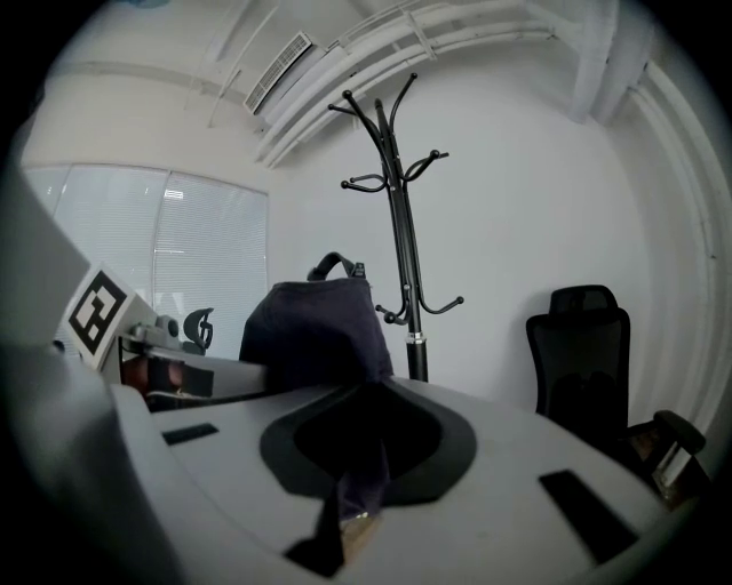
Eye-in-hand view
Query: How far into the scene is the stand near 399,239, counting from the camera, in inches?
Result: about 15.5 inches
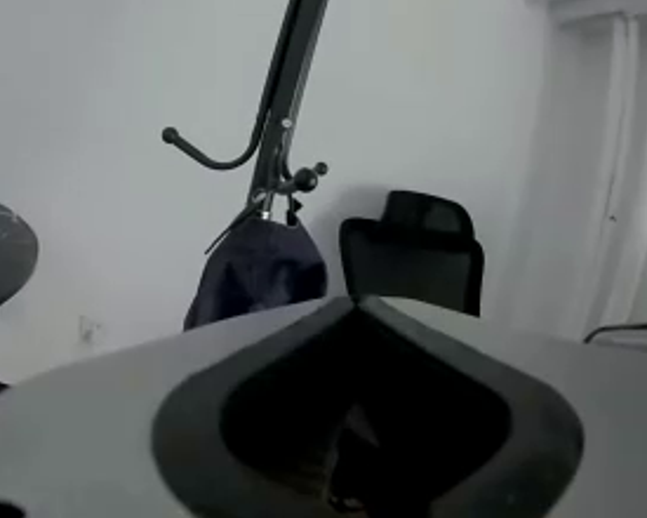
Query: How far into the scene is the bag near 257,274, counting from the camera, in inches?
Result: about 13.8 inches
